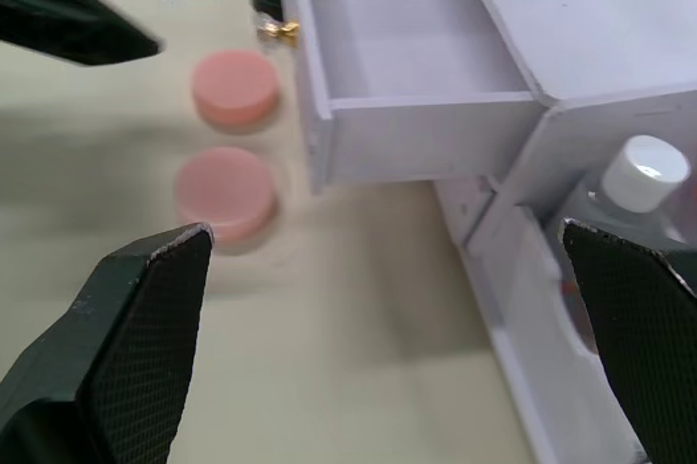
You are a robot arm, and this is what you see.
The real-world width of the white cap at <649, 167> is close to 2.8 centimeters.
From where the picture was taken, the white cap at <649, 167> is about 18.6 centimeters away.
The white cap at <649, 167> and the drawer at <416, 108> sit about 8.7 centimeters from each other.
